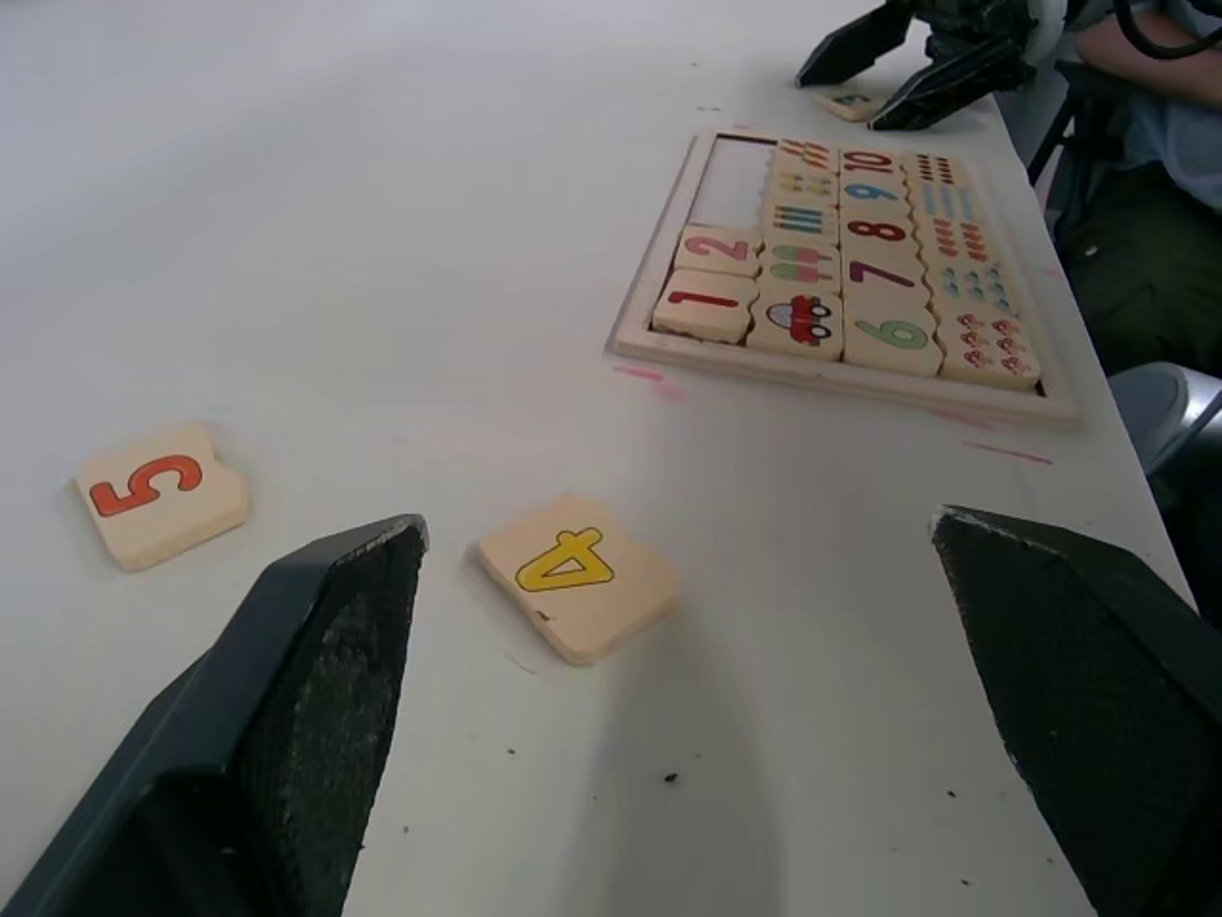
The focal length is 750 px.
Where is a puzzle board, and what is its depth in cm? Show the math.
Location: (867, 277)
Edges: (653, 236), (1025, 293)
Span in pixels = √((1025 - 653)² + (293 - 236)²) = 376 px
Actual span ≈ 12.7 cm
Distance from the camera = focal length × actual span / span in pixels = 750 × 12.7 / 376 = 25.3 cm
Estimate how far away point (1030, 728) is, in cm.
8.0
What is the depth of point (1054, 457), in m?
0.190
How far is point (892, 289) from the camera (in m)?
0.241
